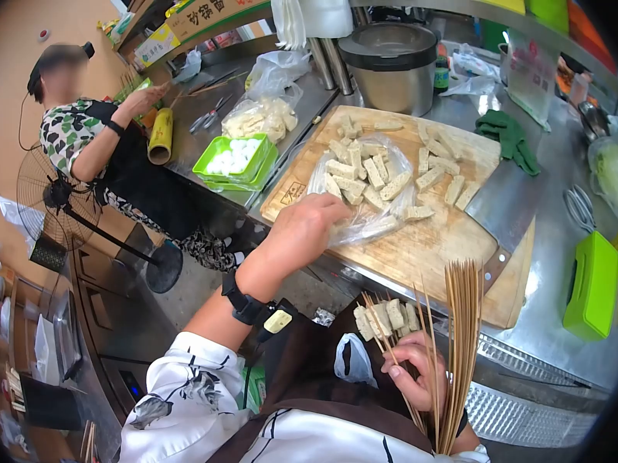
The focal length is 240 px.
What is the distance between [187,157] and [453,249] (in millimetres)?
787

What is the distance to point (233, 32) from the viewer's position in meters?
1.74

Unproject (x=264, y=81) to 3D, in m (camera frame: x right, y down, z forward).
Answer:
(-0.126, -0.449, 0.602)

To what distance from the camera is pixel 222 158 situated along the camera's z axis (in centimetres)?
49.4

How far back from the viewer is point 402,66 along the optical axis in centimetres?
32.1

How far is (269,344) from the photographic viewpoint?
0.61 meters

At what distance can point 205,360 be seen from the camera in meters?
0.25

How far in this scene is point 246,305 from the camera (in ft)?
0.91

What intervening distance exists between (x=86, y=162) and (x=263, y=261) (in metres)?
0.59

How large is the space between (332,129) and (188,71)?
1.32 meters

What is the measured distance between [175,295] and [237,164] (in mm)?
1445

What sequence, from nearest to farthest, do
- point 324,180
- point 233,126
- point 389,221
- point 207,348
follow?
point 207,348 → point 389,221 → point 324,180 → point 233,126

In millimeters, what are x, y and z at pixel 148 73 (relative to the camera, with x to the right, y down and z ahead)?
(-1123, -1129, 1118)

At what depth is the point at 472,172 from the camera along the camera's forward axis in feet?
1.12

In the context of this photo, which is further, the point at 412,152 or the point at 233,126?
the point at 233,126

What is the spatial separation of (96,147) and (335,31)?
65.8 centimetres

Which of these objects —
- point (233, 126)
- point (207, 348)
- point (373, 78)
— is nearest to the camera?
point (207, 348)

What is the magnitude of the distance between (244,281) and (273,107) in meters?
0.44

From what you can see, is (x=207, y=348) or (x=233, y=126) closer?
(x=207, y=348)

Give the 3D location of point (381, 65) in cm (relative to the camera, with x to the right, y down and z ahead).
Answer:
(13.3, -28.6, 32.6)

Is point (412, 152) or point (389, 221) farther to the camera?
point (412, 152)

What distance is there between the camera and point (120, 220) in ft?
4.08

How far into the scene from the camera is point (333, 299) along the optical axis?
1.16 meters
